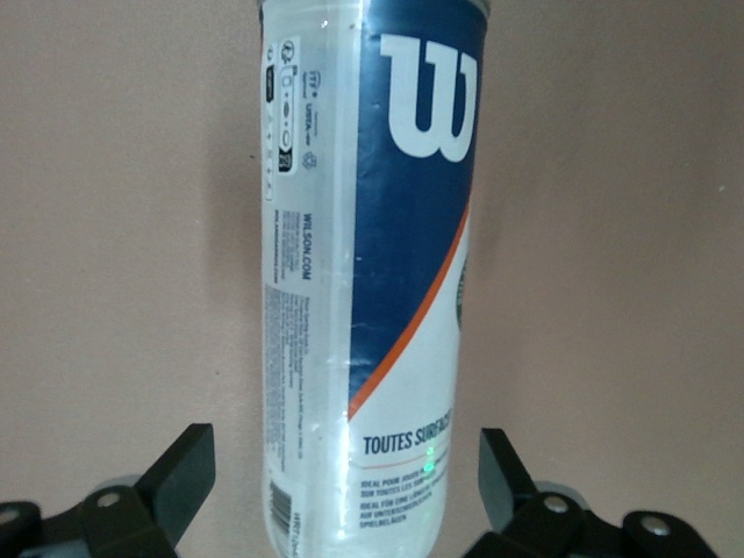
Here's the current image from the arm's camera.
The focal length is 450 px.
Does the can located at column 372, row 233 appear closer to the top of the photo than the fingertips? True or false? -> true
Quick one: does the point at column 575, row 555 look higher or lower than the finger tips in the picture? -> lower
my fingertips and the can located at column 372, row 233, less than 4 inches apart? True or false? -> true
